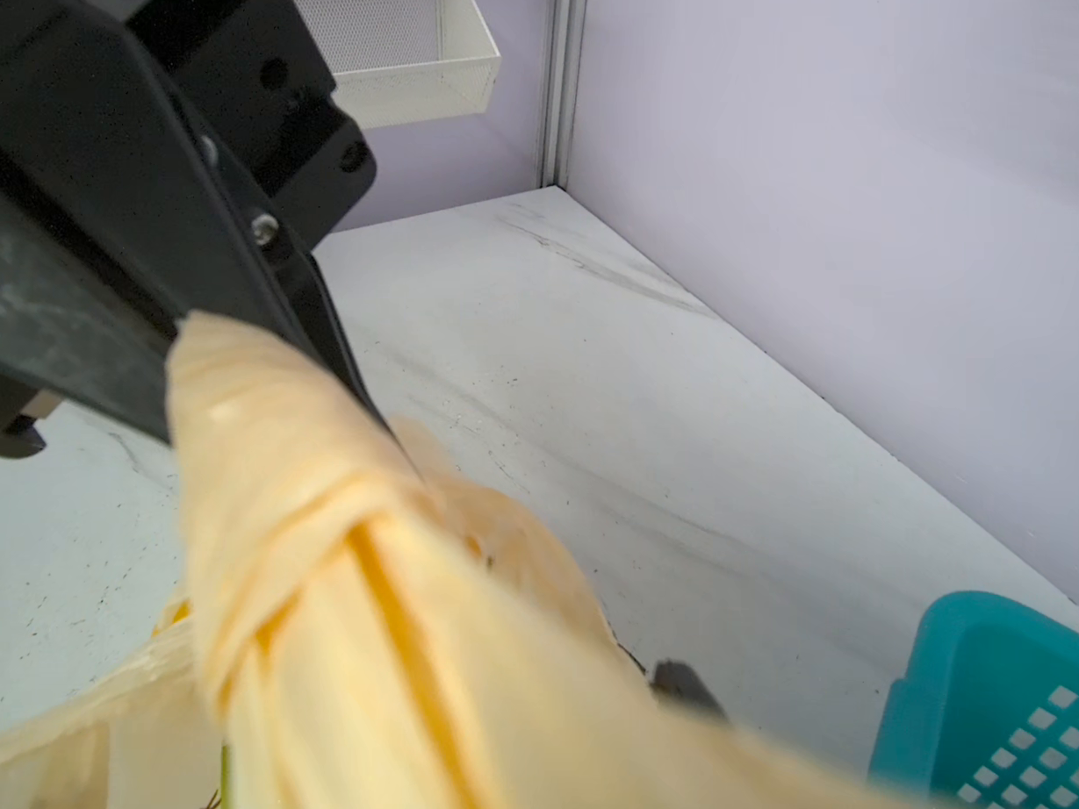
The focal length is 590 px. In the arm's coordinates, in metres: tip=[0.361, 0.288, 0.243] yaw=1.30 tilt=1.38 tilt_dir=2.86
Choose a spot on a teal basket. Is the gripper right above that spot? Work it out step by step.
Teal basket: pixel (1028, 728)
Spot straight below the gripper: below the picture
Offset right in the picture ≈ 0.227 m
Offset up in the picture ≈ 0.061 m
Picture right, in the arm's axes = (cos(yaw), sin(yaw)) = (cos(1.30), sin(1.30)) = (0.267, 0.964)
Picture up, in the arm's axes = (-sin(yaw), cos(yaw)) = (-0.964, 0.267)
Move = offset right × picture right + offset up × picture up = 0.227 × (0.267, 0.964) + 0.061 × (-0.964, 0.267) = (0.002, 0.235) m
Target = tip + move = (0.361, 0.288) + (0.002, 0.235) = (0.363, 0.523) m
Distance to move = √(0.002² + 0.235²) = 0.235 m
Lined up (within 0.02 m)? 0.235 ≥ 0.02, so no
